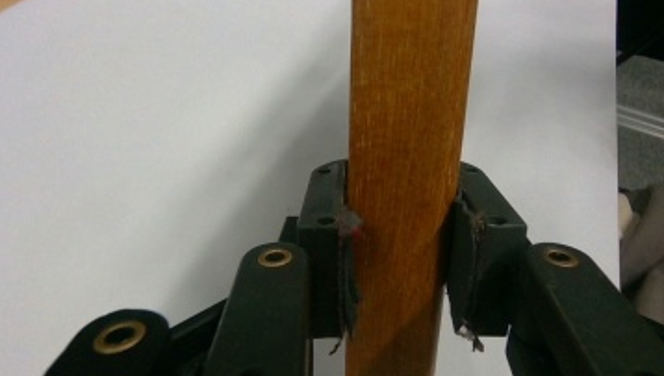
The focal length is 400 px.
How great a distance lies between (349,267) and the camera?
0.275 ft

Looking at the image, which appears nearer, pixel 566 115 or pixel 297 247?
pixel 297 247

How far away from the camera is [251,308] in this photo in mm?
61

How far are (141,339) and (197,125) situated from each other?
0.238 metres

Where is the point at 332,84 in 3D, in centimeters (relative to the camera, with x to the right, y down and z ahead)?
(0.1, -7.9, 30.7)

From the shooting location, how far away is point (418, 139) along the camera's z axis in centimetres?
7.9

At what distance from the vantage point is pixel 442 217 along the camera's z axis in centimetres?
8.4

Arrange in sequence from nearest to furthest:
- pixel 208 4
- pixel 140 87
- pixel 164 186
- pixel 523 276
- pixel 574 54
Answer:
1. pixel 523 276
2. pixel 164 186
3. pixel 140 87
4. pixel 574 54
5. pixel 208 4

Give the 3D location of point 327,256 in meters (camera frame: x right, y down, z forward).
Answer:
(-0.001, 0.013, 0.078)

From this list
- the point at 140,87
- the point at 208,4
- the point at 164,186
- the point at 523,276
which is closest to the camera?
the point at 523,276

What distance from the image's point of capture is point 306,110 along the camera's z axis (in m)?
0.289

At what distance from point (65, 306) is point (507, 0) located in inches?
17.00

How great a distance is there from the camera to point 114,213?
23.5 cm

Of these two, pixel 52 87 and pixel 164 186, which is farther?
pixel 52 87

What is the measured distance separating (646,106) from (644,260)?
119.6 centimetres

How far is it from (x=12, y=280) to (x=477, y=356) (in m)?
0.233

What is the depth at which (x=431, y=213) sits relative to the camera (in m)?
0.083

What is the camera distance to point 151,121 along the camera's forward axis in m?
0.280

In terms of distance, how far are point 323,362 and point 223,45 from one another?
25.9 centimetres

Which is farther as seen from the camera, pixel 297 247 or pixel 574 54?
pixel 574 54

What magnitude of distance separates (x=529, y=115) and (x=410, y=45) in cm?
25.4

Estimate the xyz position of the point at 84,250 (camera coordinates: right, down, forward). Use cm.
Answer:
(-13.1, 3.3, 22.1)

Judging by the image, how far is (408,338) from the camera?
0.307ft
